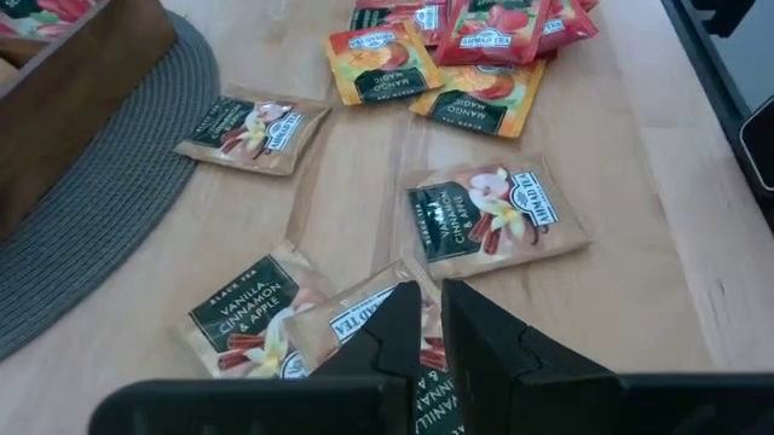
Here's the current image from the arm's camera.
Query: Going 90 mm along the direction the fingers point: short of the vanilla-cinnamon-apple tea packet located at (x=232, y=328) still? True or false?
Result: false
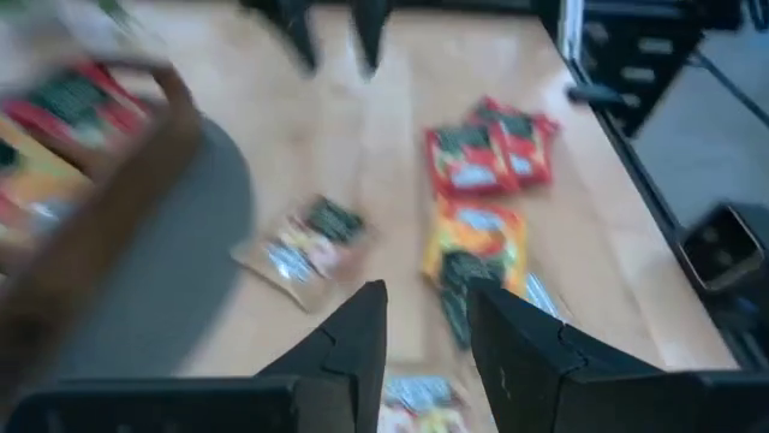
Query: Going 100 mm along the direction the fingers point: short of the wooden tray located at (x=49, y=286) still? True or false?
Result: false
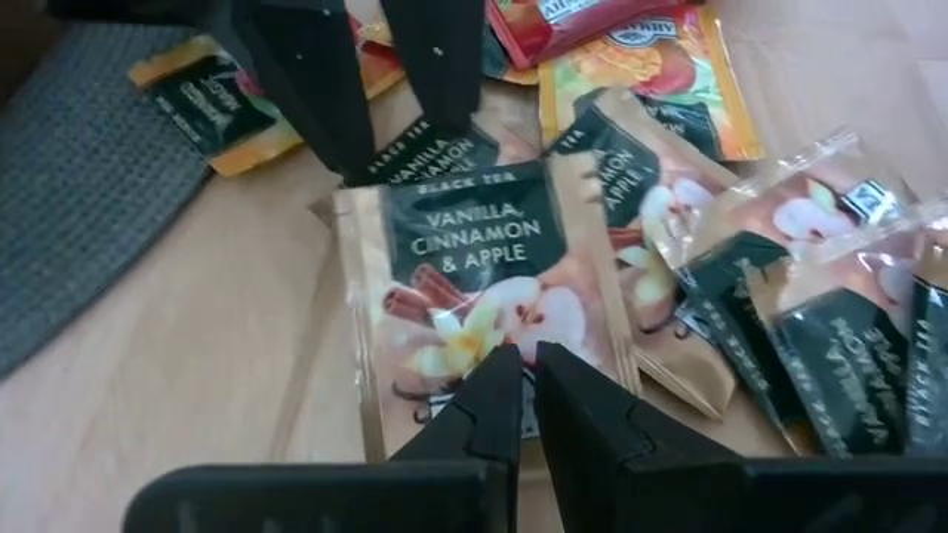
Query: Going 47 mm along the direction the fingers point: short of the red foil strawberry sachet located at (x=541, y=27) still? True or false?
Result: true
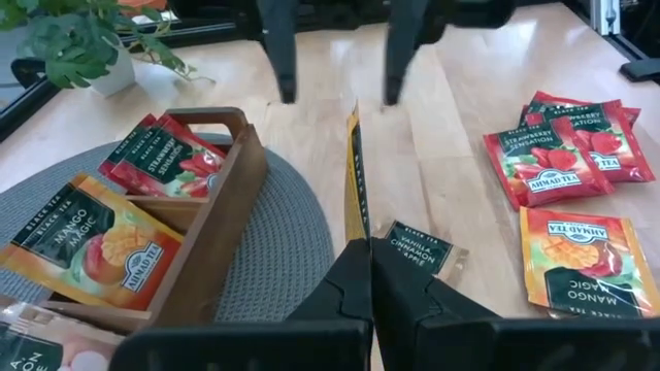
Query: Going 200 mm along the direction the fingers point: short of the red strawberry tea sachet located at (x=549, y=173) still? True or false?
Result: false
